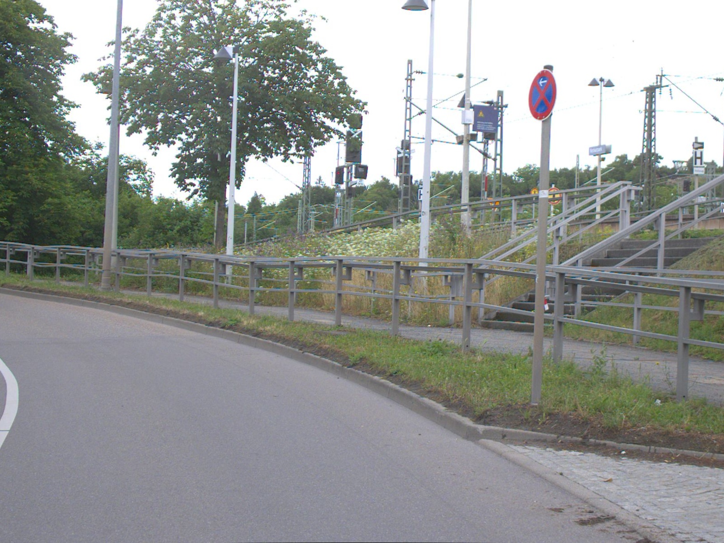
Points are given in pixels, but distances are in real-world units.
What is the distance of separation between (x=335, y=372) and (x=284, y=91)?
24.4m

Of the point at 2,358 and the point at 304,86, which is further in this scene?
the point at 304,86

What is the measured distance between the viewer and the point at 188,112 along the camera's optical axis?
140ft

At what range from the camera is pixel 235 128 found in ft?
136

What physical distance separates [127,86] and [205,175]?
3.24m

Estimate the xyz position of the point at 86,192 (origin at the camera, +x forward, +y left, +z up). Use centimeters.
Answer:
(6147, 1094, 310)

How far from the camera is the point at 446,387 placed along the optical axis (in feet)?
47.0

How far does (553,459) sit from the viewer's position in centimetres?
1126

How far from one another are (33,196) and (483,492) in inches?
1822

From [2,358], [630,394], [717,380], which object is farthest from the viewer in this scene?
[2,358]

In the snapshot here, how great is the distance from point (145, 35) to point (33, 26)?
14966 millimetres

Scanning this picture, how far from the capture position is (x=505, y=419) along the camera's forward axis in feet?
40.0

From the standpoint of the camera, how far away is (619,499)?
9.50 metres

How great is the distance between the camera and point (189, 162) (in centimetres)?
4298

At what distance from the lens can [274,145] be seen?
4163 cm

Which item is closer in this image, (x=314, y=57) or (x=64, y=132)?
(x=314, y=57)

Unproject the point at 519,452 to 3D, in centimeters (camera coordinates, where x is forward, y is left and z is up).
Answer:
(1151, -117, -133)

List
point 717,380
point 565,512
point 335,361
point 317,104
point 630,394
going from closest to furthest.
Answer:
point 565,512 < point 630,394 < point 717,380 < point 335,361 < point 317,104

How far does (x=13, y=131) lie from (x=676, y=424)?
148 feet

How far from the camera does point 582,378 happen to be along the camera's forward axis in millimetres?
14565

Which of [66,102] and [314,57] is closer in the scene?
[314,57]

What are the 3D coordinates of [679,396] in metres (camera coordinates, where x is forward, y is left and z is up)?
(13.40, -2.74, -1.07)

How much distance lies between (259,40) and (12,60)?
43.6 ft
